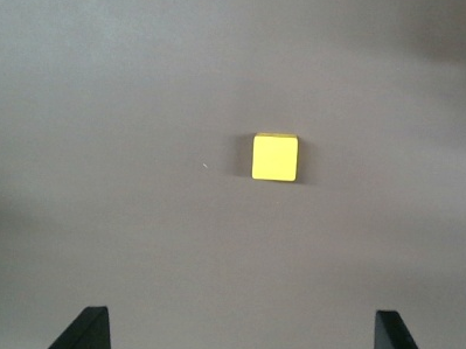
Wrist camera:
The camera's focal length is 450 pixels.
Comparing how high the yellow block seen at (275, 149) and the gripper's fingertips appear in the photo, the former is higher.
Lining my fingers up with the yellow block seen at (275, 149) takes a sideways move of 1.3 centimeters right.
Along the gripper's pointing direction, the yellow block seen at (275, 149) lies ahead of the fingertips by 35.5 centimeters.
